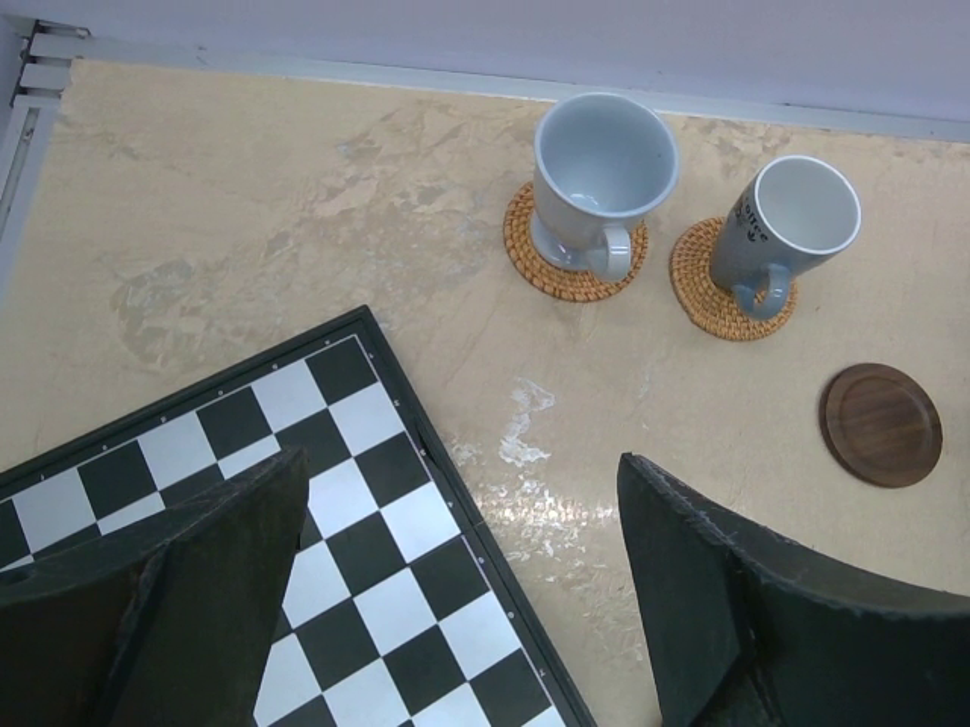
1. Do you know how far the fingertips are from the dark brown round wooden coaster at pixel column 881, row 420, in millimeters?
Around 390 mm.
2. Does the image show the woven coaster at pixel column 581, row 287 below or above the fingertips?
Above.
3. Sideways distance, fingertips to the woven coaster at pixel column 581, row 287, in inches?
2.8 in right.
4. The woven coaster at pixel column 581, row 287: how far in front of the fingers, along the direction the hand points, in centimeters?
Around 24.5 cm.
